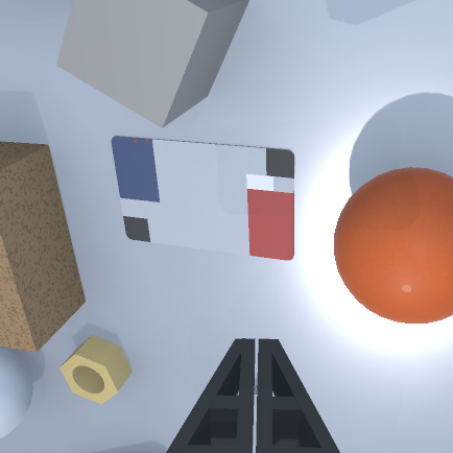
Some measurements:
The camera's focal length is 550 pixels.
Prompt: How big is the sideways gap from the hand to the ball at column 414, row 245, and which way?
Response: Just about 4.9 centimeters right.

Prompt: How big is the sideways gap from the hand to the box at column 6, row 242, and which way?
Response: Just about 11.2 centimeters left.

Prompt: How big is the sideways gap from the hand to the card, and which way?
Response: Just about 2.5 centimeters left.

Prompt: How big is the sideways gap from the hand to the nut, and which way?
Response: Just about 8.9 centimeters left.

